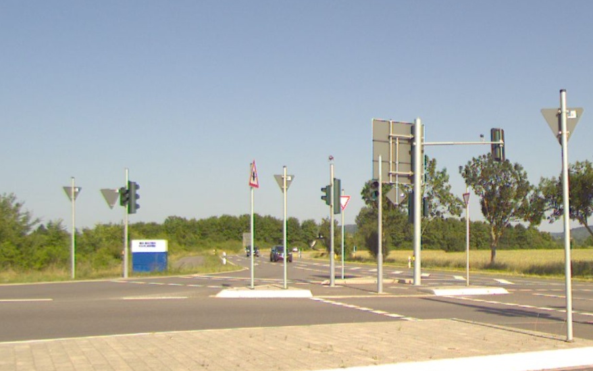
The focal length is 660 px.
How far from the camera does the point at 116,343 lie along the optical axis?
312 inches

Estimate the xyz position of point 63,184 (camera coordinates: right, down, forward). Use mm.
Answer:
(-7269, 17, 22675)

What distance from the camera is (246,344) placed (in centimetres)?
787

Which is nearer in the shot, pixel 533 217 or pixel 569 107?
pixel 569 107

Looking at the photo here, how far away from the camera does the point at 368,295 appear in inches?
664

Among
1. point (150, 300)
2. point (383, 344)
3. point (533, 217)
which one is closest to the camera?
point (383, 344)

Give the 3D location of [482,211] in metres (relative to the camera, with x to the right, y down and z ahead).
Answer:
(17.17, 2.27, 59.60)

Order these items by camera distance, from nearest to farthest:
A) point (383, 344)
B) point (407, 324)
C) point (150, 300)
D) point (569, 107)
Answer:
point (383, 344)
point (569, 107)
point (407, 324)
point (150, 300)

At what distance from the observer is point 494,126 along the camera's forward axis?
26856 millimetres

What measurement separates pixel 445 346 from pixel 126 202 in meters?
20.1

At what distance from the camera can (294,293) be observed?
666 inches

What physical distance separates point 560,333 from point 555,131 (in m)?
2.65

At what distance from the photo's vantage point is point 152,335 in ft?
28.5

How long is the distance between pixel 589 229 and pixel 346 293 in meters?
34.0

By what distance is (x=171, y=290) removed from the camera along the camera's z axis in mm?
16945

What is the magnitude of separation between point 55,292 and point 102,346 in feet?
28.2

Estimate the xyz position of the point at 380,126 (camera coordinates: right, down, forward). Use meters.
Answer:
(3.19, -2.14, 25.05)

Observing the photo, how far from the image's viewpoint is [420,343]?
7.70 m

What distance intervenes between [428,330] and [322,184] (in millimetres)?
13486

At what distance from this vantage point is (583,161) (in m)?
45.2

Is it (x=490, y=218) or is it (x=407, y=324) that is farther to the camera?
(x=490, y=218)

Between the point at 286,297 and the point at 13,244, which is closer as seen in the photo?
the point at 286,297

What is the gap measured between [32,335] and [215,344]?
126 inches
